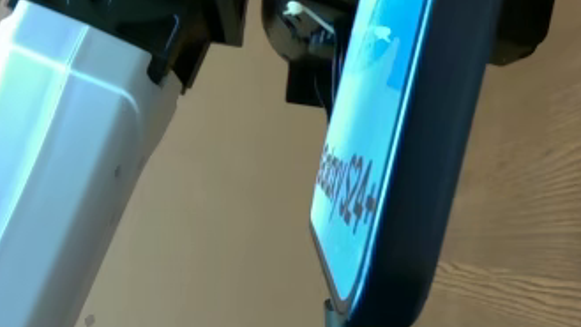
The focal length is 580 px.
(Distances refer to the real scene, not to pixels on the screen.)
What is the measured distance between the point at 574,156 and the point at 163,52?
39.2cm

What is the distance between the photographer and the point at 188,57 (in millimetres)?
248

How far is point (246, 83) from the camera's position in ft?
2.753

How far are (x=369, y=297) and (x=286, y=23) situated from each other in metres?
0.168

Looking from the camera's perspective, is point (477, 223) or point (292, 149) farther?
point (292, 149)

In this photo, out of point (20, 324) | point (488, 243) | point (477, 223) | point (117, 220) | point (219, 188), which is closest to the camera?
point (20, 324)

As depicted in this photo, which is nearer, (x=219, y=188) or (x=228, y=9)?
(x=228, y=9)

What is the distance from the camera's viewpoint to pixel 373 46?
0.297 ft

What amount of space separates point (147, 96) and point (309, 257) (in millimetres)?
619

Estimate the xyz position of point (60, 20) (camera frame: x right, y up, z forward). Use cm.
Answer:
(-7.9, 5.0, 21.4)

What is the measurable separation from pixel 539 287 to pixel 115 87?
0.417m

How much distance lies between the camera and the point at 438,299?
749 mm

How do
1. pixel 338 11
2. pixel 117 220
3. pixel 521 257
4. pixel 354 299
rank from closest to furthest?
pixel 354 299, pixel 338 11, pixel 117 220, pixel 521 257

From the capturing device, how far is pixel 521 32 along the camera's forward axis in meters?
0.141

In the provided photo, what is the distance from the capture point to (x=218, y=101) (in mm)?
833

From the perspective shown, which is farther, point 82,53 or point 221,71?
point 221,71

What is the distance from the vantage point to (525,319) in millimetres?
502

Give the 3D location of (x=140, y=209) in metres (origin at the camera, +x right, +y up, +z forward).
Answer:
(-0.197, -0.062, 0.804)

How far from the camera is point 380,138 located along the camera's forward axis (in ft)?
0.219

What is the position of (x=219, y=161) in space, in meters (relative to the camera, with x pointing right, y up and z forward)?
(-0.095, 0.002, 0.820)

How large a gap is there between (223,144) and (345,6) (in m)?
0.686

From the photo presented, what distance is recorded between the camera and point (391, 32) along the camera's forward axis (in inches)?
3.02

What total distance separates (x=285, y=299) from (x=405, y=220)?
2.524 ft
